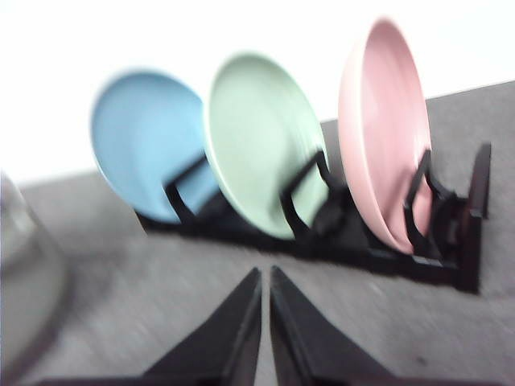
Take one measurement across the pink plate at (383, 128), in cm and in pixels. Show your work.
Real span ≈ 17.5 cm
Edges: (372, 26), (397, 248)
Span in pixels = sqrt((397 - 372)^2 + (248 - 26)^2) = 223 px
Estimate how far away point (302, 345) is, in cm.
7.8
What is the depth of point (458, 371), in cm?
24.4
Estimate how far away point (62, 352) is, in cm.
33.9
